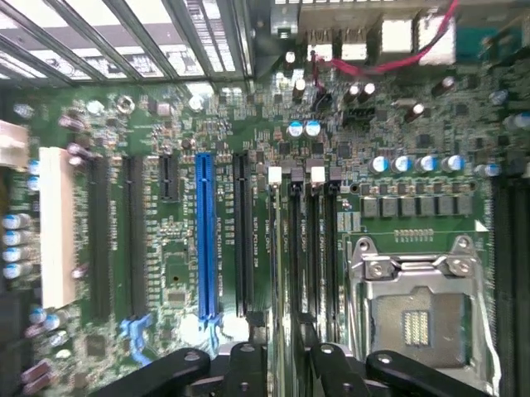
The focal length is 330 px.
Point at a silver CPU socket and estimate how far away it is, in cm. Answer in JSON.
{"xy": [413, 314], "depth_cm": 18.0}
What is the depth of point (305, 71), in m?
0.182
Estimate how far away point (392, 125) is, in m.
0.184
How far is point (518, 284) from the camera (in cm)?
18.0
